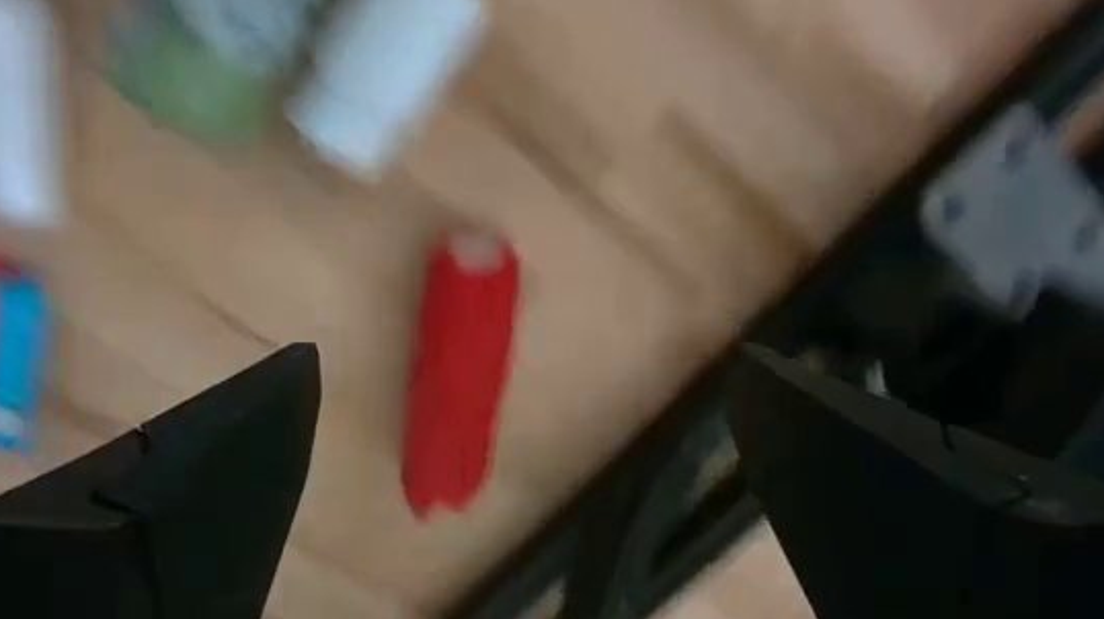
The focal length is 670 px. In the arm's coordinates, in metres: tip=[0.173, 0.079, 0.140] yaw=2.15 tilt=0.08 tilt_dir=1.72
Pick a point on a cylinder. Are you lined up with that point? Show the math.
Cylinder: pixel (454, 372)
Where the gripper would land: (477, 161)
Gap right in the picture ≈ -0.010 m
Gap up in the picture ≈ -0.083 m
Picture right, in the arm's axes = (cos(yaw), sin(yaw)) = (cos(2.15), sin(2.15)) = (-0.547, 0.837)
Picture up, in the arm's axes = (-sin(yaw), cos(yaw)) = (-0.837, -0.547)
Move = gap right · picture right + gap up · picture up = -0.010 · (-0.547, 0.837) + (-0.083) · (-0.837, -0.547) = (0.075, 0.037) m
Goal = tip + move = (0.173, 0.079) + (0.075, 0.037) = (0.248, 0.116) m
Length of the move = √(0.075² + 0.037²) = 0.084 m
Lined up (within 0.02 m)? 0.084 ≥ 0.02, so no
